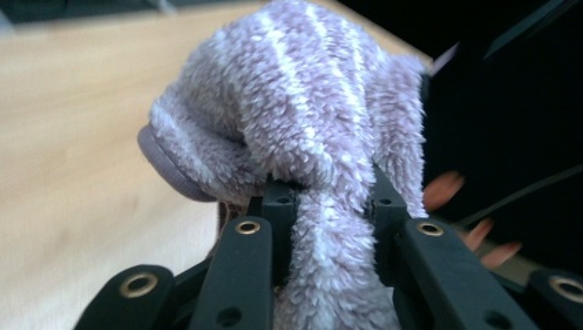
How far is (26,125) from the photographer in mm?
220

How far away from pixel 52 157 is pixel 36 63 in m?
0.118

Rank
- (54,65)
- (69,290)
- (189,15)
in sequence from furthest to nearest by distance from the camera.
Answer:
(189,15) > (54,65) > (69,290)

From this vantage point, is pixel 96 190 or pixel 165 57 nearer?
pixel 96 190

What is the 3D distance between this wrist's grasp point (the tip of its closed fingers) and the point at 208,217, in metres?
0.120

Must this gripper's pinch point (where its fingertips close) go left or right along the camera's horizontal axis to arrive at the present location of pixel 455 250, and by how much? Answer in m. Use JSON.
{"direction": "right", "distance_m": 0.025}

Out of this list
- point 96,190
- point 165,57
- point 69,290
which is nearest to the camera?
point 69,290

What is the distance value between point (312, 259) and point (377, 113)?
2.08 inches

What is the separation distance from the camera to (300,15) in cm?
9.7

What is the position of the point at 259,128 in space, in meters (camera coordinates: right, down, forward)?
(-0.009, -0.011, 0.087)

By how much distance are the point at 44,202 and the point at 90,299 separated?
7.3 centimetres

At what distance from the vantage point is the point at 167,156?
102 millimetres

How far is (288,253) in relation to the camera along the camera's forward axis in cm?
8.0

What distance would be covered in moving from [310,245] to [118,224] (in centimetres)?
16.3

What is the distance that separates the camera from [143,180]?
21.5cm

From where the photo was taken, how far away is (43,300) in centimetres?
15.4

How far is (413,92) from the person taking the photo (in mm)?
100

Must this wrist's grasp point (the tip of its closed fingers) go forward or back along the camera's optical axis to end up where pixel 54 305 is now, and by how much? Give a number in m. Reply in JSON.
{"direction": "forward", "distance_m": 0.040}

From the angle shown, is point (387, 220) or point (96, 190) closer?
point (387, 220)

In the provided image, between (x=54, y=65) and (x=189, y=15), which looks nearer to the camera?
(x=54, y=65)

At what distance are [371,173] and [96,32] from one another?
1.181 ft

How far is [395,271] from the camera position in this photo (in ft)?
0.252

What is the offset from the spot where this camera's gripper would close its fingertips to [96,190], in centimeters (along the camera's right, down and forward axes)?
(-14.2, 0.9, 8.7)

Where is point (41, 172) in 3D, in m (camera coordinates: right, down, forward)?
(-0.168, 0.005, 0.199)

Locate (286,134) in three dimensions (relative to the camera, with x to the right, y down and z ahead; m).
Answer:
(-0.001, -0.009, 0.083)

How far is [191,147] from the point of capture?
10.1 centimetres

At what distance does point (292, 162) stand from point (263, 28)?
4.4 cm
